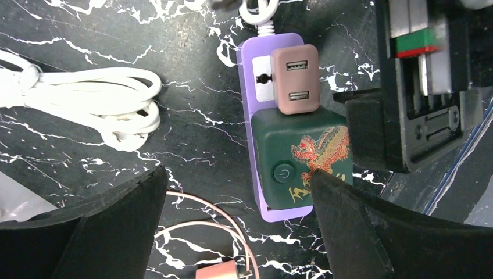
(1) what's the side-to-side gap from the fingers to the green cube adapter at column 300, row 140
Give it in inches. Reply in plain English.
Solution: The horizontal offset in the image from the tool tip to the green cube adapter at column 300, row 140 is 1.4in right.
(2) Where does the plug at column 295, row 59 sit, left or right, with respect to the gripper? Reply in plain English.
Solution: Relative to the gripper, the plug at column 295, row 59 is on the right.
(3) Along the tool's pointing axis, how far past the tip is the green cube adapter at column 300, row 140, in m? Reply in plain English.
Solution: Along where the gripper points, the separation between its tips and the green cube adapter at column 300, row 140 is 0.011m.
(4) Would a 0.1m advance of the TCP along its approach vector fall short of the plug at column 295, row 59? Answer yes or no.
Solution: no
